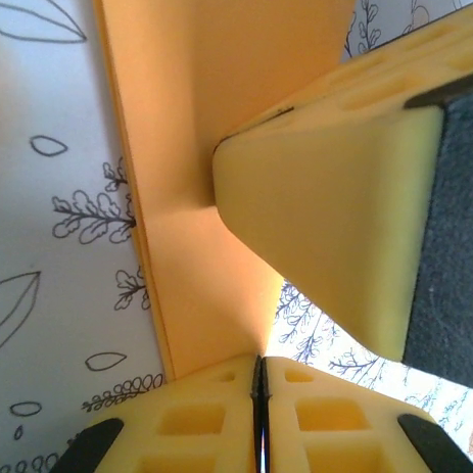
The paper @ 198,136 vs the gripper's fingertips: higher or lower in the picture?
higher
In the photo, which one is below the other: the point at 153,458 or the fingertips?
the point at 153,458
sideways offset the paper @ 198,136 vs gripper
1.1cm left
